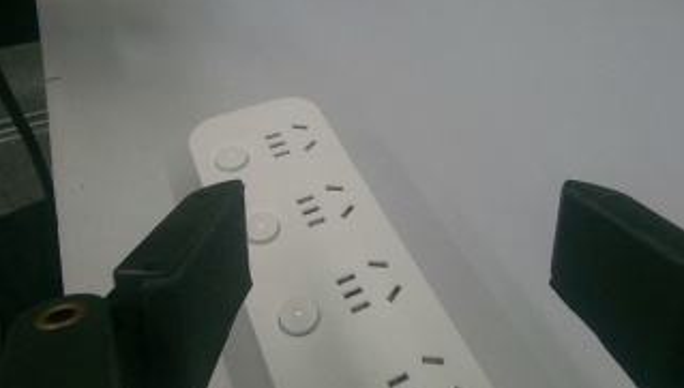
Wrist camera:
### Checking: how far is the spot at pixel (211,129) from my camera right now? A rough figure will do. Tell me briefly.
Depth: 9 inches.

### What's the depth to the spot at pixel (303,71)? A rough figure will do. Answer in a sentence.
The depth is 12 inches.

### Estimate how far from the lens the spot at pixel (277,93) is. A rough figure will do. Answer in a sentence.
Its depth is about 12 inches.

